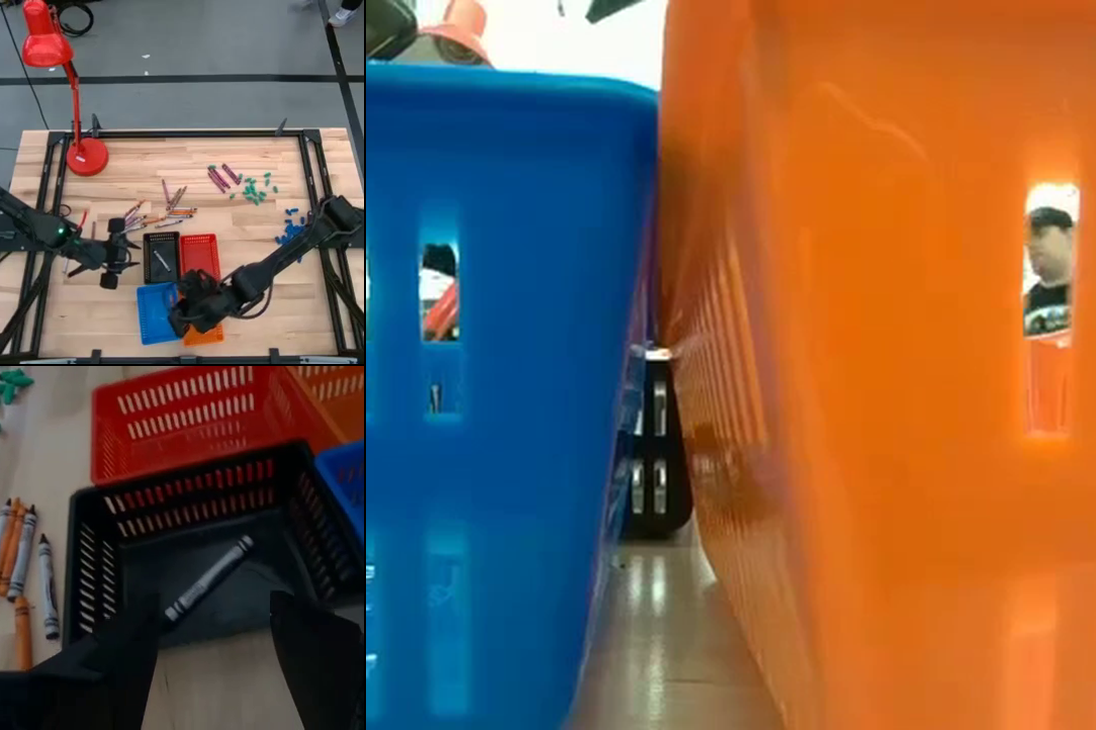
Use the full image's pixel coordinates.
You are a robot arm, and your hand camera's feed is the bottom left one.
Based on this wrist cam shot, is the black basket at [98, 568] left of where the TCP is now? Yes
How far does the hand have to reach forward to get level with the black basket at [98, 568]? 100 mm
